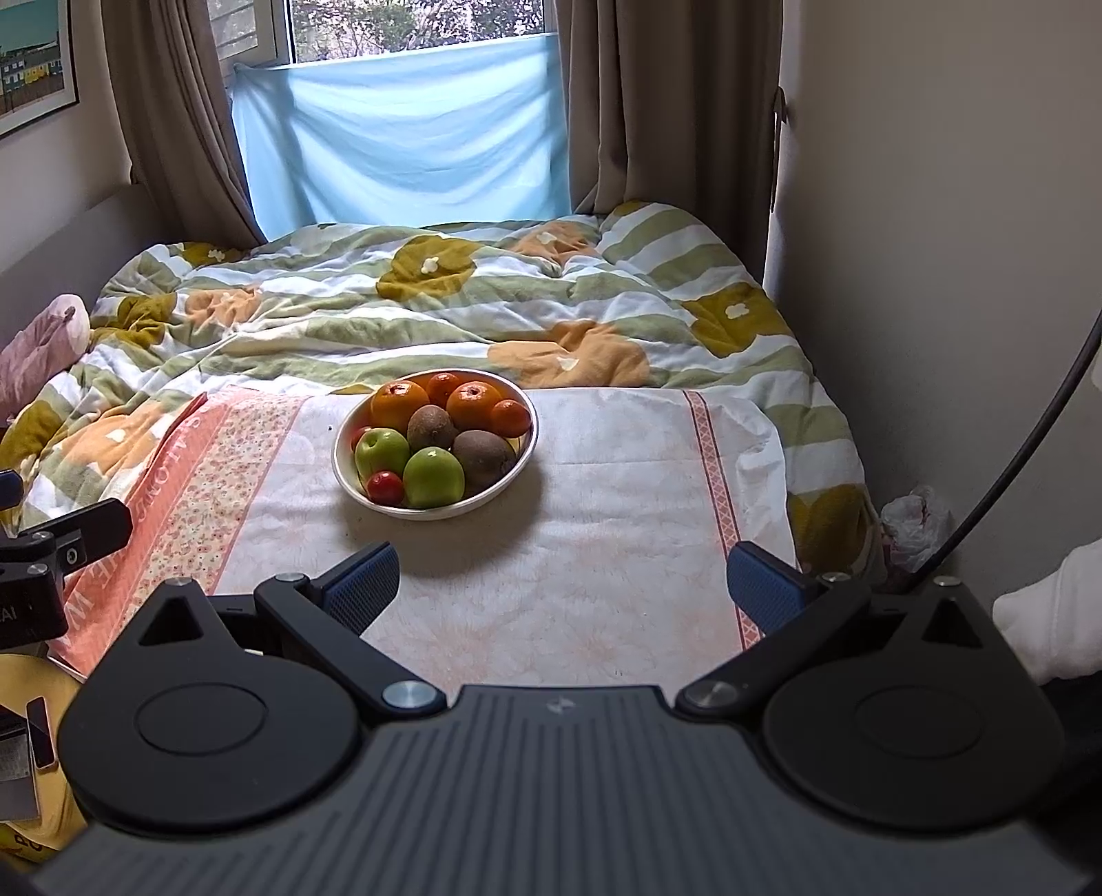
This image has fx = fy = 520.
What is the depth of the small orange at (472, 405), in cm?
52.0
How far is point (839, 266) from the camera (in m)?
1.046
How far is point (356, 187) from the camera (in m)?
1.562
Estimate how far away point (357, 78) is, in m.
1.316
